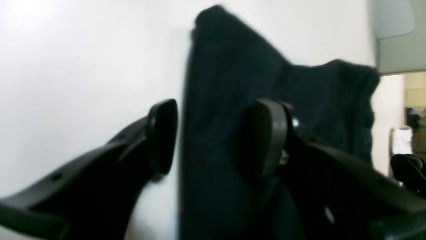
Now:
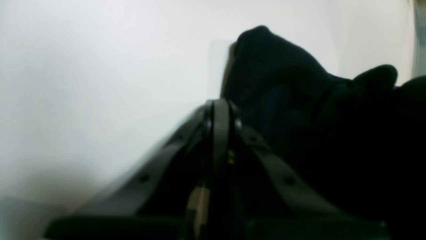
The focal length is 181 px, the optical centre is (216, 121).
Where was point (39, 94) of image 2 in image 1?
out of view
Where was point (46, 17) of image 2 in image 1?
out of view
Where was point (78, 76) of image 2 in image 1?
out of view
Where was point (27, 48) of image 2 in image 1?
out of view
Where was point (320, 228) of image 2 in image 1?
on the gripper
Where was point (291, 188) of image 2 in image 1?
on the gripper
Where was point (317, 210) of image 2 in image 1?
on the gripper
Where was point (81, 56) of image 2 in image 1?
out of view
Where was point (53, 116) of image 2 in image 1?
out of view
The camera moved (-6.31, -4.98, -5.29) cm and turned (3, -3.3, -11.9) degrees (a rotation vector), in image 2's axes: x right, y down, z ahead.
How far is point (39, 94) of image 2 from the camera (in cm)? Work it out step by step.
In image 1: out of view, so can't triangulate
Depth ≈ 6.8 cm
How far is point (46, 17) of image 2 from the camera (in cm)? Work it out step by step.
In image 1: out of view, so can't triangulate
Depth ≈ 6.7 cm
